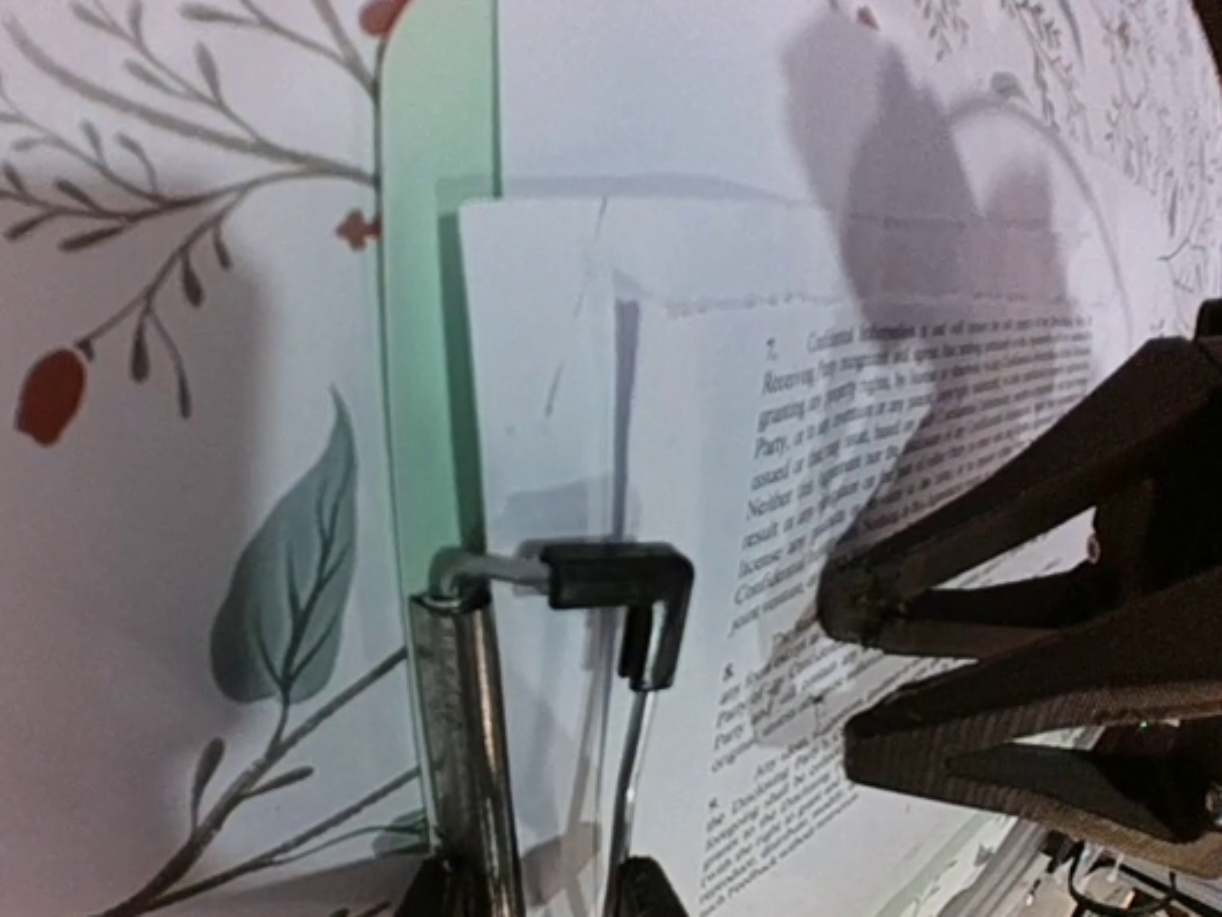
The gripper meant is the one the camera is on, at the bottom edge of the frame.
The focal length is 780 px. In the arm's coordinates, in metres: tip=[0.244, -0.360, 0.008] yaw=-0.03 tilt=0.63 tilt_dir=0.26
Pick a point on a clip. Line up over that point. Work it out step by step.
Clip: pixel (602, 575)
Spot straight below the gripper: (538, 891)
Offset right in the picture: about 0.002 m
Offset up in the picture: about 0.047 m
Picture right, in the arm's axes = (cos(yaw), sin(yaw)) = (cos(-0.03), sin(-0.03)) = (1.000, -0.030)
Picture up, in the arm's axes = (-sin(yaw), cos(yaw)) = (0.030, 1.000)
Move = offset right * picture right + offset up * picture up = 0.002 * (1.000, -0.030) + 0.047 * (0.030, 1.000) = (0.003, 0.047) m
New position = tip + move = (0.244, -0.360) + (0.003, 0.047) = (0.247, -0.313) m
Distance to move = sqrt(0.003^2 + 0.047^2) = 0.047 m
Already lined up (within 0.02 m)? 0.047 >= 0.02, so no
